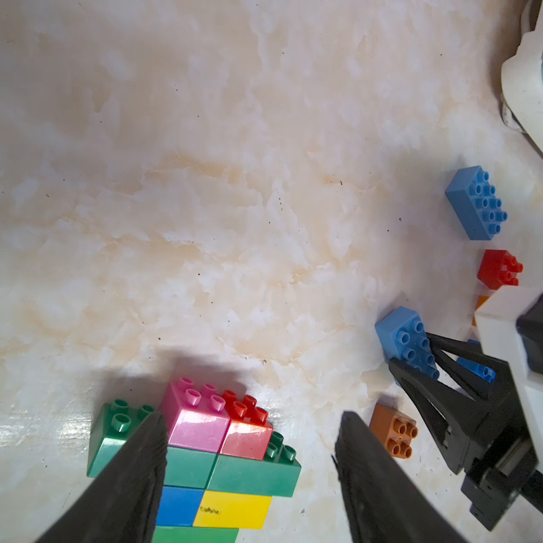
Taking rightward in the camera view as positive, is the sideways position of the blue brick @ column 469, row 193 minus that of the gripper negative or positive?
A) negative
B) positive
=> B
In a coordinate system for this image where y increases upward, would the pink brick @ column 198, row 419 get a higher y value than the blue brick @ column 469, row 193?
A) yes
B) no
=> B
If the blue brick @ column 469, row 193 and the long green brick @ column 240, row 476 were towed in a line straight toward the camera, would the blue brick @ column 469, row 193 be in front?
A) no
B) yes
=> A
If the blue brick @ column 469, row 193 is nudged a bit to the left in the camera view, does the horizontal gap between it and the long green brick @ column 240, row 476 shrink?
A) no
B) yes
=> B
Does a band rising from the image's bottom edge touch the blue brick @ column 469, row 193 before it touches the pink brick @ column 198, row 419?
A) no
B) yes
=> A
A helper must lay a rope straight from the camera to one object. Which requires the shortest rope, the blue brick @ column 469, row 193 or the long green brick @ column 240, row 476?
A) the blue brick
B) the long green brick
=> B
